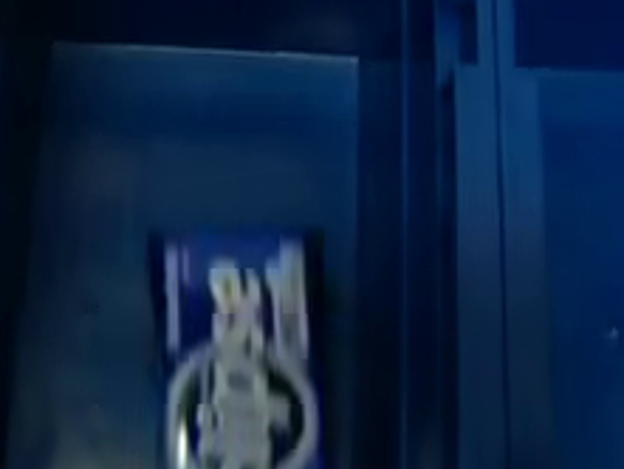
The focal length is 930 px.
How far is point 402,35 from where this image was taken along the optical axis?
0.658 ft

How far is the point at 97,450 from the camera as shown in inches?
8.22

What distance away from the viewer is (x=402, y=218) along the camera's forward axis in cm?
19.0

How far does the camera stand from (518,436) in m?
0.143

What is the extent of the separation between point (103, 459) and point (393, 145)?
0.314 ft

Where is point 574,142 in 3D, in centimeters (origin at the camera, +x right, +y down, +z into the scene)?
(6.5, -2.3, 24.2)

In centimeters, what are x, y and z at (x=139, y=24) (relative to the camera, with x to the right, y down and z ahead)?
(-4.3, -5.2, 22.2)

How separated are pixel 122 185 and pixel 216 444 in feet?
0.231

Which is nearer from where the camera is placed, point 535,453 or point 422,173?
point 535,453

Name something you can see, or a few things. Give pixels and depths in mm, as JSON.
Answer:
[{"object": "blue plastic three-compartment tray", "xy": [487, 190], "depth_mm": 153}]

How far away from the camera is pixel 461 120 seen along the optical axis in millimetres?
156

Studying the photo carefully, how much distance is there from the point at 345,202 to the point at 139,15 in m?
0.068

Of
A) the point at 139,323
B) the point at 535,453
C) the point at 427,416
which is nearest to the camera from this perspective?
the point at 535,453

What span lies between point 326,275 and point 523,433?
0.089m

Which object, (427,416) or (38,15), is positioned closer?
(427,416)

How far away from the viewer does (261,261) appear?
201mm

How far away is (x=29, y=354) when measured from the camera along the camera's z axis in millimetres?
212

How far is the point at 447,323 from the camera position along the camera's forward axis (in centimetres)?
15.1
